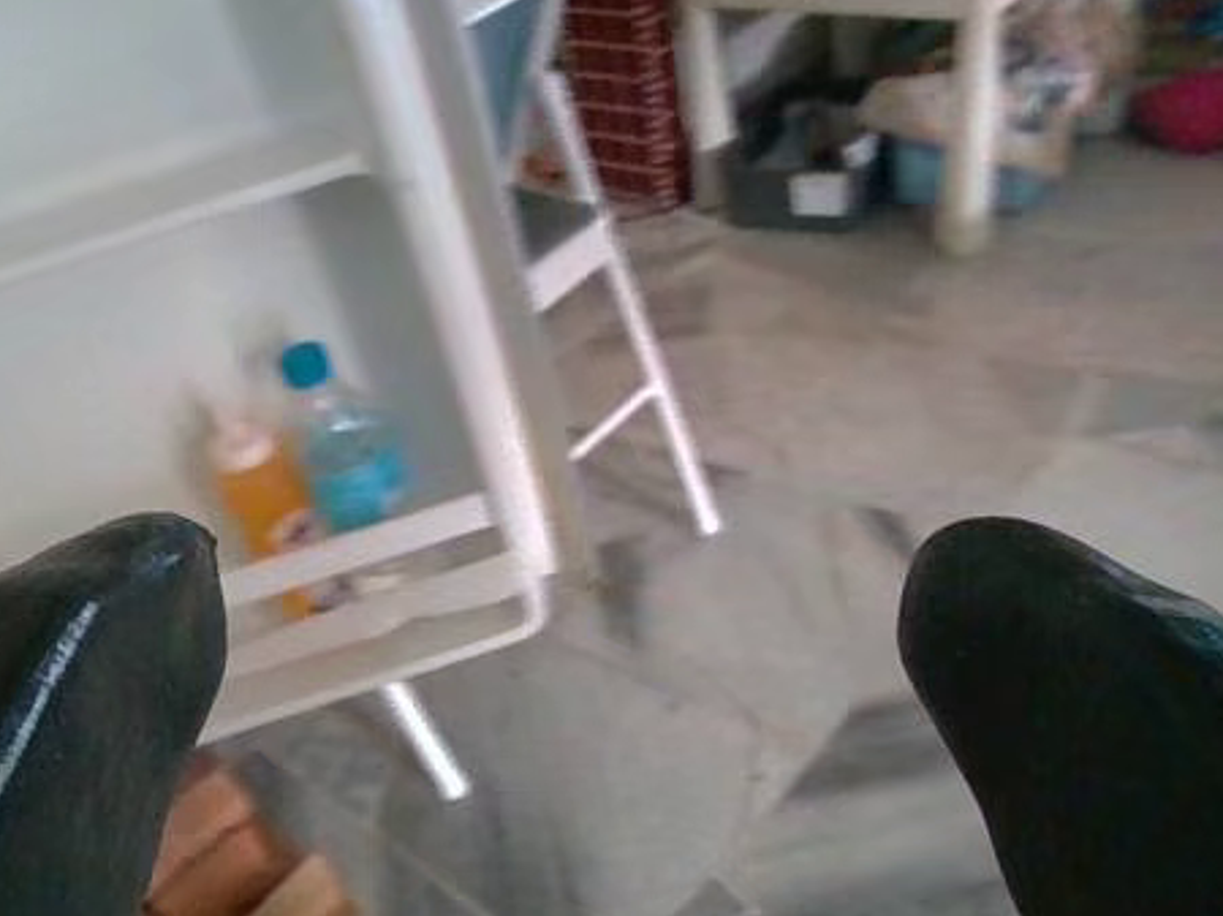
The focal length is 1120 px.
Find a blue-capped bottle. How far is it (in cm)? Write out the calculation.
Position in the image: (346, 438)
Opposite edges: (313, 340), (374, 523)
Size in pixels = sqrt((374 - 313)^2 + (523 - 340)^2) = 193 px
True size ≈ 11.4 cm
Distance from the camera = focal length * true size / size in pixels = 1120 * 11.4 / 193 = 66.2 cm
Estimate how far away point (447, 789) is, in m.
0.979
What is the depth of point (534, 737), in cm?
101.3
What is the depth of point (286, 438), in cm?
65.1
